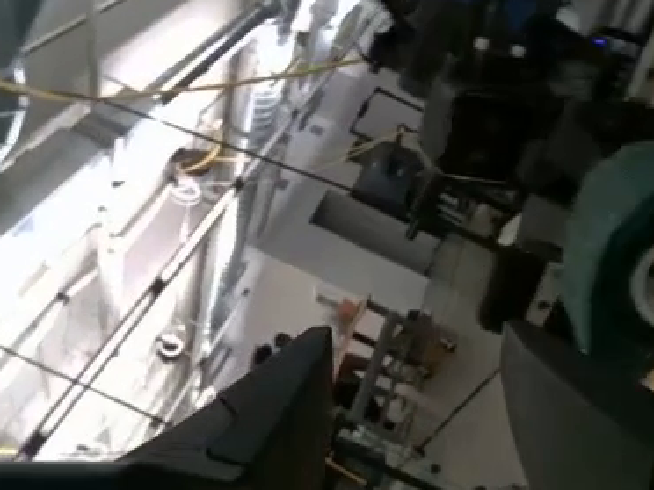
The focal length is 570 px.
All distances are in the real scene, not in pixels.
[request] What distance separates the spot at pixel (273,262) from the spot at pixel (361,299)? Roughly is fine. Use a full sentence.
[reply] The distance separating the spot at pixel (273,262) and the spot at pixel (361,299) is roughly 0.8m.
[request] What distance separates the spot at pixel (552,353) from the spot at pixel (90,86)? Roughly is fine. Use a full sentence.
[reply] The distance separating the spot at pixel (552,353) and the spot at pixel (90,86) is roughly 3.9m.
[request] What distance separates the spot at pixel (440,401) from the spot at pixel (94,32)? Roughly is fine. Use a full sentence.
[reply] The distance separating the spot at pixel (440,401) and the spot at pixel (94,32) is roughly 3.8m.
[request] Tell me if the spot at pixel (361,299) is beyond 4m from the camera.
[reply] Yes
